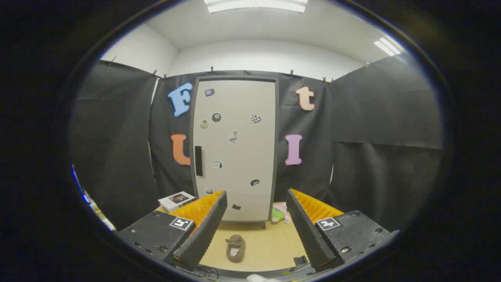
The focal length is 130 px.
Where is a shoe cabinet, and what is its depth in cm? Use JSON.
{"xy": [235, 149], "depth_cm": 54.8}
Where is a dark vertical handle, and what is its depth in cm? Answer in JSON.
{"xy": [199, 160], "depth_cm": 52.5}
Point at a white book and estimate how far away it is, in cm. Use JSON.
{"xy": [177, 200], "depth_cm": 73.7}
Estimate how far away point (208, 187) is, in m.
0.559
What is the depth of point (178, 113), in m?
1.042
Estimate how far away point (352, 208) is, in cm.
79.0
